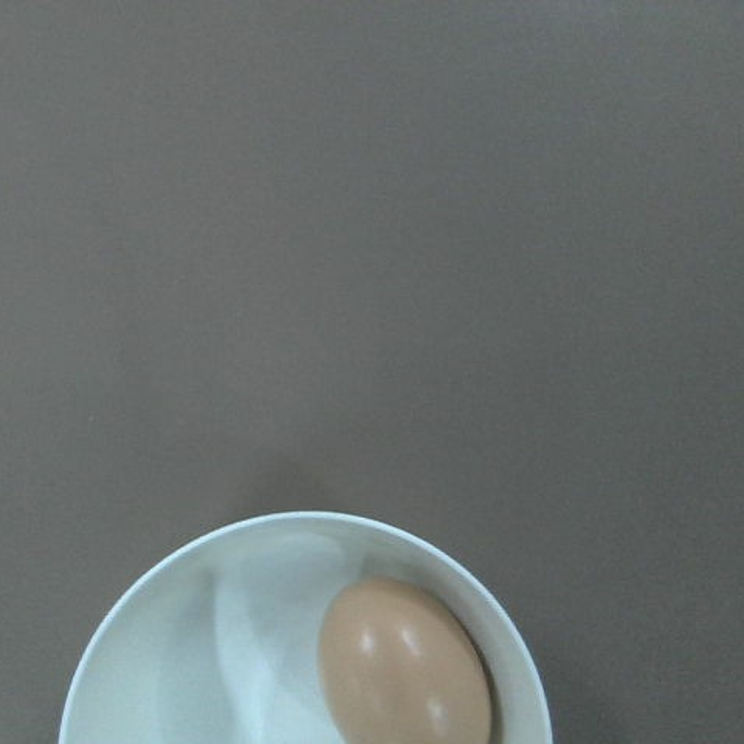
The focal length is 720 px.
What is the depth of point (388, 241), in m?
0.238
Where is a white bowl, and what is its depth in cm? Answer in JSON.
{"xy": [200, 657], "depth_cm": 21.5}
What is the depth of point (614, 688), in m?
0.226
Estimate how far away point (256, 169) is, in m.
0.239
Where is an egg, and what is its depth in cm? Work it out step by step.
Location: (403, 681)
Edges: (320, 661), (479, 661)
Size in pixels = 479 − 320 = 159 px
Actual size ≈ 4.2 cm
Distance = focal length × actual size ÷ size in pixels = 720 × 4.2 ÷ 159 = 19.0 cm
